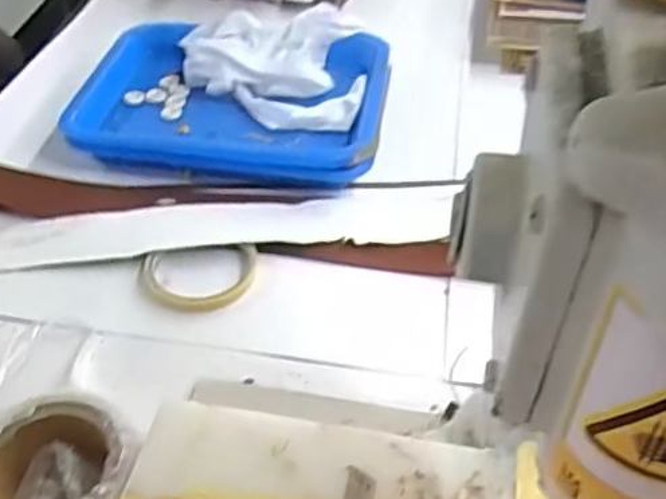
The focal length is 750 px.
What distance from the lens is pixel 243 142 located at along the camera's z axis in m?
0.685

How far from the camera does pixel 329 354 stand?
1.773 ft

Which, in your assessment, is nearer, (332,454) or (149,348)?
(332,454)

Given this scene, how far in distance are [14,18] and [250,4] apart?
128.4cm

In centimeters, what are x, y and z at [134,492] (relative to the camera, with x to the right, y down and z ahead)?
(-10.3, 12.7, 38.9)

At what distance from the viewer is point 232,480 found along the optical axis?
0.400 meters

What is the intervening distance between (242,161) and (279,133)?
4.5 centimetres

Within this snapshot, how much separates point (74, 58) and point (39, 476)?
20.42 inches

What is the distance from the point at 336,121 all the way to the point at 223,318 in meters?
0.227

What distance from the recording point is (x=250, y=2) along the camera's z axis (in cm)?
90.5

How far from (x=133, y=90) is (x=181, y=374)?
338 mm

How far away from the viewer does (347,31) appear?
0.767 m

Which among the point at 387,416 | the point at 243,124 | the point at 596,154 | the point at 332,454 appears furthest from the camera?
the point at 243,124

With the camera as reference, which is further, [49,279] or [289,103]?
[289,103]

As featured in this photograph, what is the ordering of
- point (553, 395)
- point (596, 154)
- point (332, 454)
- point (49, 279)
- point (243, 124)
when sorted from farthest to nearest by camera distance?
point (243, 124), point (49, 279), point (332, 454), point (553, 395), point (596, 154)

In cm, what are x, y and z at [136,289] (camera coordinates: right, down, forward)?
(-15.0, 3.0, 57.1)

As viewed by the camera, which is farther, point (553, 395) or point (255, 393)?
point (255, 393)

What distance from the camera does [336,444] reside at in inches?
16.48

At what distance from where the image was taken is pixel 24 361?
0.509 m

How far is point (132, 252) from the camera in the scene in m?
0.596

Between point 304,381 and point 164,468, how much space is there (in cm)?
14.3

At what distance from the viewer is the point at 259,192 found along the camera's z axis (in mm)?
664

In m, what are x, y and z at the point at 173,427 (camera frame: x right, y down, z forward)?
(-0.090, 0.101, 0.422)
